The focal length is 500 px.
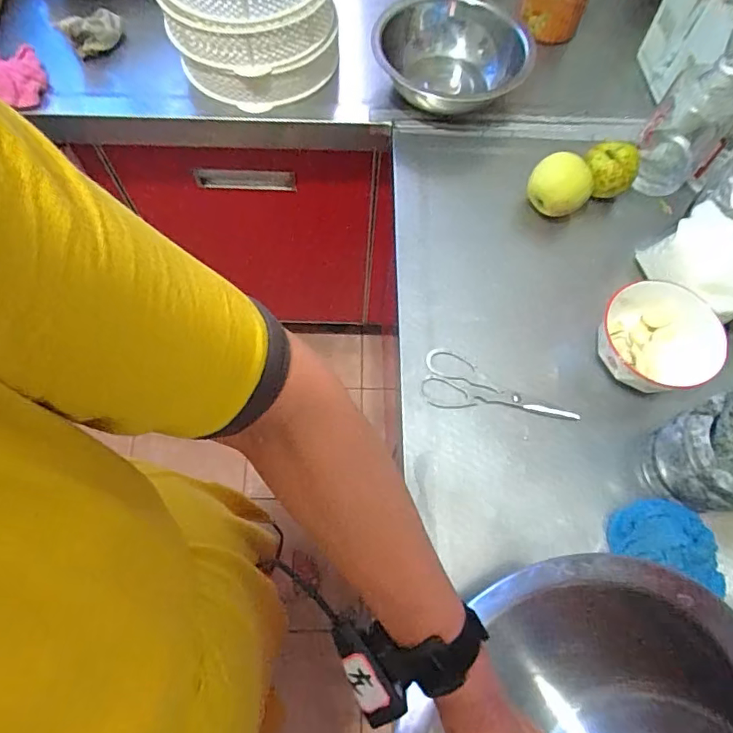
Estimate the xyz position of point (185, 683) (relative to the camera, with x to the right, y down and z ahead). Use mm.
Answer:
(-97, 170, 269)

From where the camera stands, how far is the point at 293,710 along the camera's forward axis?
104.2 cm

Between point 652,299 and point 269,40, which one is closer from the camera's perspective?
point 652,299

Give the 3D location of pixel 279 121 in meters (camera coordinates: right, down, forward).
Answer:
(-0.124, -0.348, 0.712)

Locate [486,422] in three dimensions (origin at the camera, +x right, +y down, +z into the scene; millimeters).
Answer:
(131, 61, 550)

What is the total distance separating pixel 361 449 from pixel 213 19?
60.1 centimetres

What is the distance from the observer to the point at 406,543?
0.301 meters

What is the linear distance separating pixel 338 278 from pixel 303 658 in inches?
32.25

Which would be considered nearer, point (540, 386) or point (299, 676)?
point (540, 386)

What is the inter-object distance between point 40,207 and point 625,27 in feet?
3.145

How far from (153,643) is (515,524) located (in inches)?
14.81

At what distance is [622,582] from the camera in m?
0.380

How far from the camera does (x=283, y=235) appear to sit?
952 mm

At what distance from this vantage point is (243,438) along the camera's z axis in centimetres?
29.1

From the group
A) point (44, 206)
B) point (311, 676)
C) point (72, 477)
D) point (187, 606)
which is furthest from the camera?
point (311, 676)

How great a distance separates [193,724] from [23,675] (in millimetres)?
146

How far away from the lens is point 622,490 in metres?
0.536

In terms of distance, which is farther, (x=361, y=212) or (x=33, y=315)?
(x=361, y=212)

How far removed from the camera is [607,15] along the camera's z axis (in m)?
0.841

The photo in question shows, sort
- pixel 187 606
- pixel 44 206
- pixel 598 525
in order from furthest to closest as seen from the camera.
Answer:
pixel 598 525
pixel 187 606
pixel 44 206

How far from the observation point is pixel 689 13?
66.7cm

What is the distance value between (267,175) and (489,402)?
534 millimetres

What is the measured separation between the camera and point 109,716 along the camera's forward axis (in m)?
0.207
